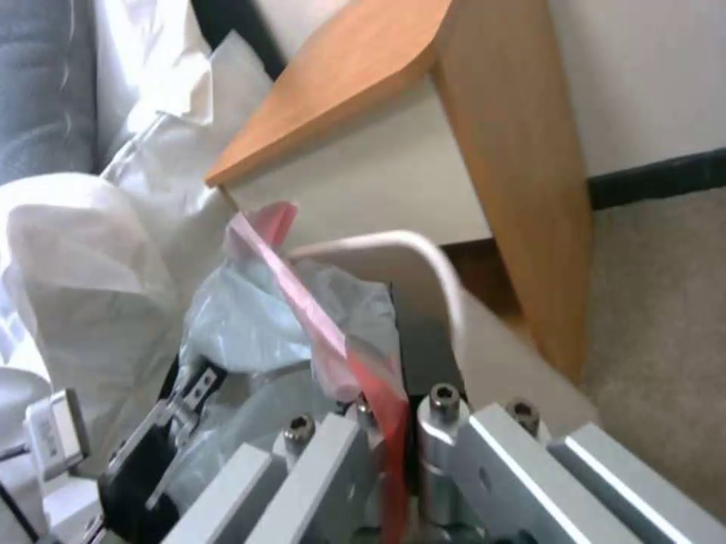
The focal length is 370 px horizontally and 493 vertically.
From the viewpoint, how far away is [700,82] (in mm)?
503

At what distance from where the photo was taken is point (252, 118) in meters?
0.573

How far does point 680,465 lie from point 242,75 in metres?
0.804

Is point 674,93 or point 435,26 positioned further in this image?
point 674,93

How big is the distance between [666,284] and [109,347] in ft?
2.488

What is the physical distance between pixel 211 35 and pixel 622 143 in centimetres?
75.0

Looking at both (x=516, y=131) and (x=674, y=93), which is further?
(x=674, y=93)

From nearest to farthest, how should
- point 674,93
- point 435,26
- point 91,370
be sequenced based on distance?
point 435,26, point 91,370, point 674,93

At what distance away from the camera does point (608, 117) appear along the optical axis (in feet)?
1.903

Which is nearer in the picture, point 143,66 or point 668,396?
point 668,396

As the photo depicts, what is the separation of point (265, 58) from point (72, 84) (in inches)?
13.21

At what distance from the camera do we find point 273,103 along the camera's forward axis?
0.538 metres

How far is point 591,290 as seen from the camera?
1.946 feet

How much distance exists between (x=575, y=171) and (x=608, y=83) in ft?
0.345

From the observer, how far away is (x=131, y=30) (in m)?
0.611

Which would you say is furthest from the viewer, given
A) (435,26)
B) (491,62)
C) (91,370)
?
(91,370)

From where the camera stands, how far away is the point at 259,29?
2.447 feet

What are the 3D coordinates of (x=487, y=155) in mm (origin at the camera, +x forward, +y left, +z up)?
(348, -117, 85)

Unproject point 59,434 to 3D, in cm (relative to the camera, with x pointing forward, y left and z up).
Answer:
(24.8, 20.8, -8.2)

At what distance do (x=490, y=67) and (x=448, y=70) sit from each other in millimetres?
89

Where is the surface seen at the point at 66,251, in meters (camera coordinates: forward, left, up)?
(0.369, 0.302, 0.018)

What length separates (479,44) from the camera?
0.345 metres

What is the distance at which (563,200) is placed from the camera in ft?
1.742
